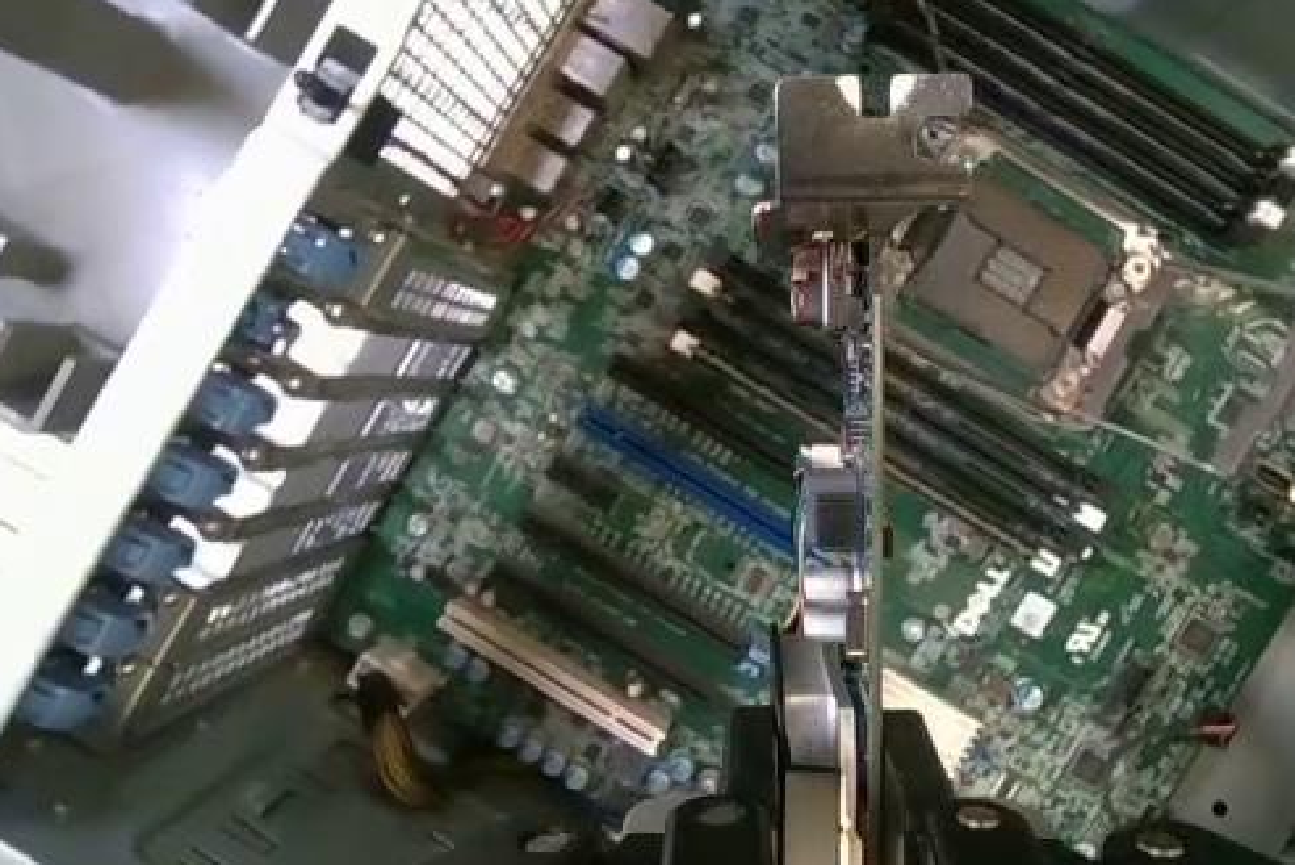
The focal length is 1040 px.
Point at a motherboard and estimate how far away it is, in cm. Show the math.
Location: (1164, 345)
Edges: (510, 224), (1276, 630)
Span in the image = √((1276 - 510)² + (630 - 224)²) = 867 px
Real span ≈ 29.3 cm
Distance = focal length × real span / span in the image = 1040 × 29.3 / 867 = 35.1 cm
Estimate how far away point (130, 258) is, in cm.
37.0
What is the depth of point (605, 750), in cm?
35.4
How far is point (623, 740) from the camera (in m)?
0.353
